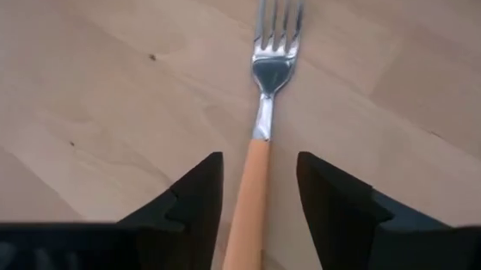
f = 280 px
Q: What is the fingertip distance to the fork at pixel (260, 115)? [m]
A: 0.045
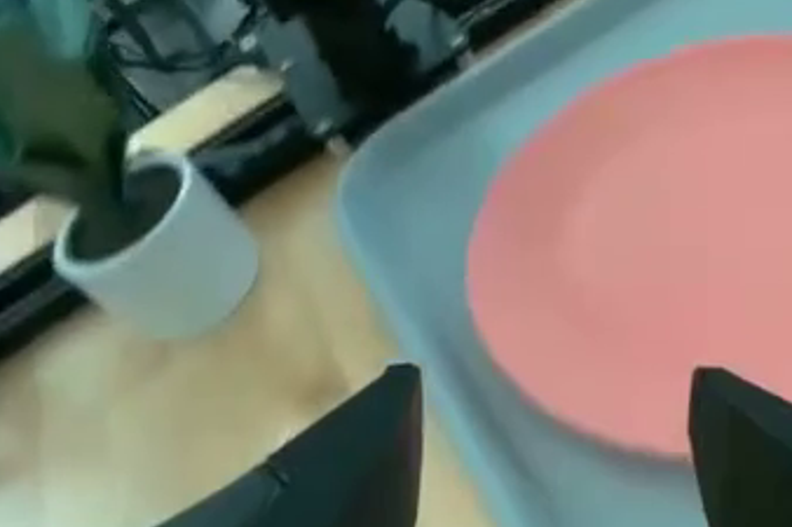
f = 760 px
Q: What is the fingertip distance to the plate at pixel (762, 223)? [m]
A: 0.285
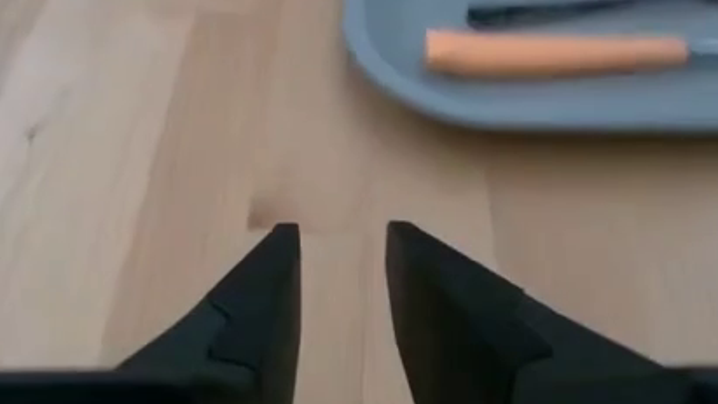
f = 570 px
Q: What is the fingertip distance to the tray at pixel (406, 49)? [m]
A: 0.189
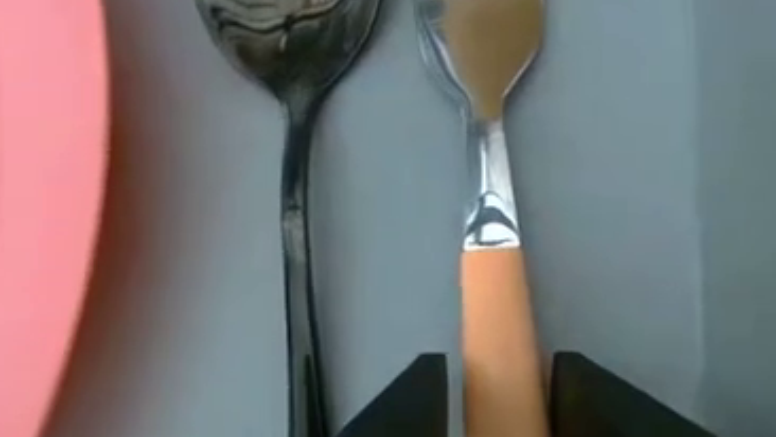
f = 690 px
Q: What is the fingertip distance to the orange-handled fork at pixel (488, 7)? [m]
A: 0.065
